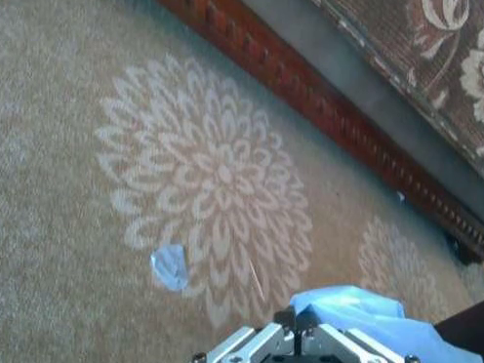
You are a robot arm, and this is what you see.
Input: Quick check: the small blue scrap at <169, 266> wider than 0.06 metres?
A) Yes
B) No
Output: B
